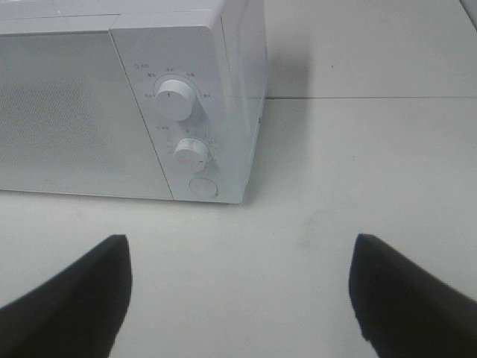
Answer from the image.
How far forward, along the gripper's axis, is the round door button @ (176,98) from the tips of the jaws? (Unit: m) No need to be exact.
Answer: 0.24 m from the fingertips.
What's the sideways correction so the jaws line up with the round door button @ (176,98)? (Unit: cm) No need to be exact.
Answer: Maybe 5 cm to the left.
